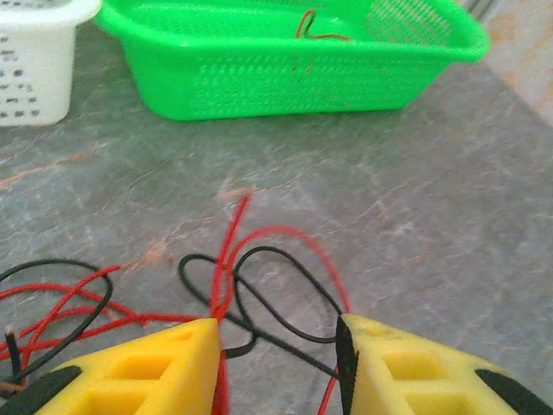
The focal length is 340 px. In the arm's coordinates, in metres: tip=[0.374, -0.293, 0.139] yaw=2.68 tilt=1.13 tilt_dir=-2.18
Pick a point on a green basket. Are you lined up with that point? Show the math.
Green basket: pixel (208, 58)
Going straight down, the gripper lands at: (214, 402)
Error right in the picture ≈ -0.037 m
Error up in the picture ≈ 0.187 m
Picture right, in the arm's axes = (cos(yaw), sin(yaw)) = (cos(2.68), sin(2.68)) = (-0.895, 0.445)
Picture up, in the arm's axes = (-sin(yaw), cos(yaw)) = (-0.445, -0.895)
Move = error right · picture right + error up · picture up = -0.037 · (-0.895, 0.445) + 0.187 · (-0.445, -0.895) = (-0.050, -0.184) m
Goal = tip + move = (0.374, -0.293) + (-0.050, -0.184) = (0.324, -0.477) m
Distance to move = √((-0.050)² + (-0.184)²) = 0.191 m
Lined up (within 0.02 m)? 0.191 ≥ 0.02, so no
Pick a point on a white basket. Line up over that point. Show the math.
White basket: pixel (37, 28)
Going straight down, the gripper lands at: (214, 402)
Error right in the picture ≈ -0.121 m
Error up in the picture ≈ 0.147 m
Picture right, in the arm's axes = (cos(yaw), sin(yaw)) = (cos(2.68), sin(2.68)) = (-0.895, 0.445)
Picture up, in the arm's axes = (-sin(yaw), cos(yaw)) = (-0.445, -0.895)
Move = error right · picture right + error up · picture up = -0.121 · (-0.895, 0.445) + 0.147 · (-0.445, -0.895) = (0.043, -0.185) m
Goal = tip + move = (0.374, -0.293) + (0.043, -0.185) = (0.417, -0.478) m
Distance to move = √(0.043² + (-0.185)²) = 0.190 m
Lined up to begin with (within 0.02 m)? 0.190 ≥ 0.02, so no
